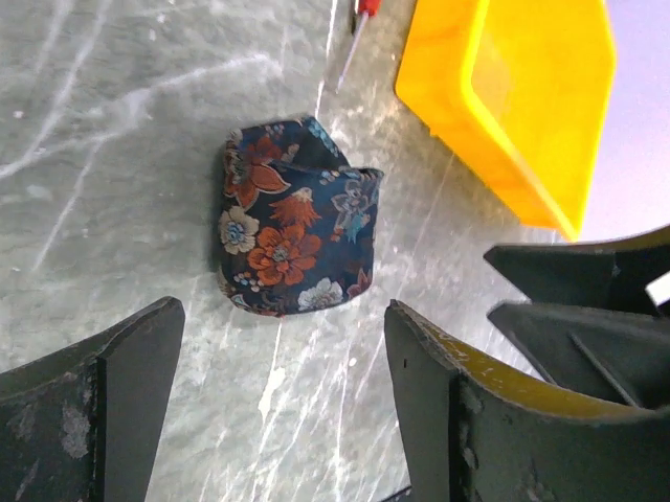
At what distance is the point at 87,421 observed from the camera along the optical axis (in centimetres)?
8.0

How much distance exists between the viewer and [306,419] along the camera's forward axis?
310 millimetres

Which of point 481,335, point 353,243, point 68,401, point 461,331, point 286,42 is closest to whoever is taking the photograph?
point 68,401

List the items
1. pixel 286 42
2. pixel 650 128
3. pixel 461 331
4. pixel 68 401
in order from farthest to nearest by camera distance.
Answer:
pixel 650 128, pixel 461 331, pixel 286 42, pixel 68 401

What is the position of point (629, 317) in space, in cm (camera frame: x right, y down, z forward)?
(13.3, 3.0, 21.3)

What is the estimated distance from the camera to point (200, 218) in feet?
0.73

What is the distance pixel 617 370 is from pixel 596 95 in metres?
0.48

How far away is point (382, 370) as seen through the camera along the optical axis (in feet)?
1.25

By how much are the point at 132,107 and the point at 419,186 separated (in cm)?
25.2

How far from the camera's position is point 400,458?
425 millimetres

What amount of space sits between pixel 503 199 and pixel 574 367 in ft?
1.01

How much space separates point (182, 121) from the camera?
0.21m

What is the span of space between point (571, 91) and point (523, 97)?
10.2cm

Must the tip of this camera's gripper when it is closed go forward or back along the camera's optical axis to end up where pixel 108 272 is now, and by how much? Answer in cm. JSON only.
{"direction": "forward", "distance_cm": 4.3}

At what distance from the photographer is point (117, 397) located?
9.4 centimetres

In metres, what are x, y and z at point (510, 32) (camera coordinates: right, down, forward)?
(0.182, -0.228, 0.484)

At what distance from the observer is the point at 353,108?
0.31m

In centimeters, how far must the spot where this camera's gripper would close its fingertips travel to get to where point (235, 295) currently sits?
6.8

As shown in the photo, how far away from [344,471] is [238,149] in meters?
0.27

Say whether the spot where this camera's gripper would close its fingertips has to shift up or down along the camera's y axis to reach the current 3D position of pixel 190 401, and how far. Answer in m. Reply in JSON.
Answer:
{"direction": "down", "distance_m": 0.061}

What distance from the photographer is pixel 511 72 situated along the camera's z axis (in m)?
0.50

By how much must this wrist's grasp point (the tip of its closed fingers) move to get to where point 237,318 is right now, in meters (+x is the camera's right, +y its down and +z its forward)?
(-0.038, 0.020, 0.102)

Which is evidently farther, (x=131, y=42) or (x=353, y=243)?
(x=353, y=243)

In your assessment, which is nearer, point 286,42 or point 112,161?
point 112,161

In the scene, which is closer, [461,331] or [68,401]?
[68,401]

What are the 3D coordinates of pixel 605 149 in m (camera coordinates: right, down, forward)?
(0.440, -0.167, 0.769)

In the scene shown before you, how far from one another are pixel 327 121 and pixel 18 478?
0.841 feet
